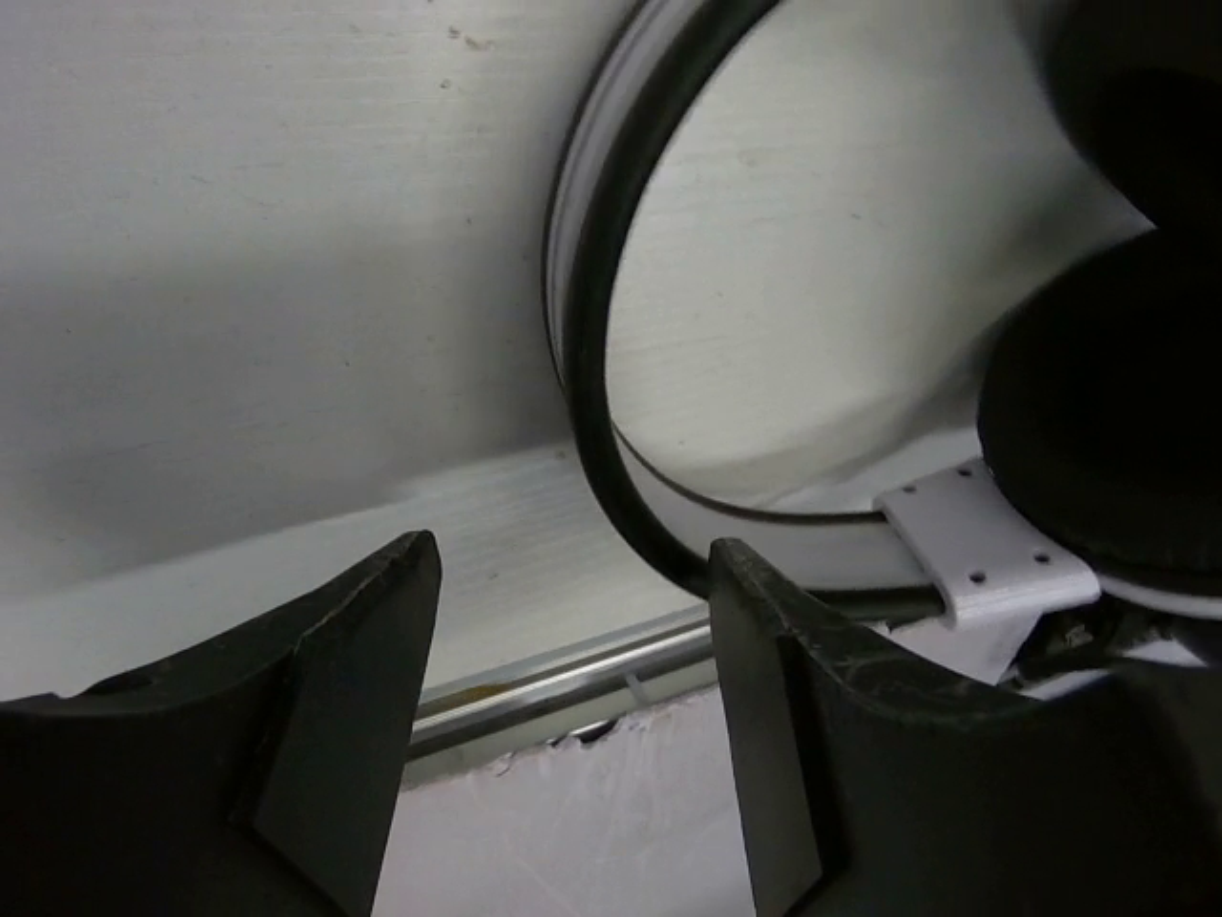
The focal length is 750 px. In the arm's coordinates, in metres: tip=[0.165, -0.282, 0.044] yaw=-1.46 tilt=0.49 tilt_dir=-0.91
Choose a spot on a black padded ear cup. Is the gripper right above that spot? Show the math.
Black padded ear cup: at (1100, 396)
Where the gripper would land: (520, 467)
Error right in the picture ≈ 0.133 m
Error up in the picture ≈ 0.008 m
Picture right, in the arm's axes = (cos(yaw), sin(yaw)) = (cos(-1.46), sin(-1.46)) = (0.111, -0.994)
Picture up, in the arm's axes = (-sin(yaw), cos(yaw)) = (0.994, 0.111)
Move = error right × picture right + error up × picture up = 0.133 × (0.111, -0.994) + 0.008 × (0.994, 0.111) = (0.023, -0.131) m
New position = tip + move = (0.165, -0.282) + (0.023, -0.131) = (0.188, -0.413) m
Length of the move = √(0.023² + (-0.131)²) = 0.133 m
Lined up (within 0.02 m)? 0.133 ≥ 0.02, so no
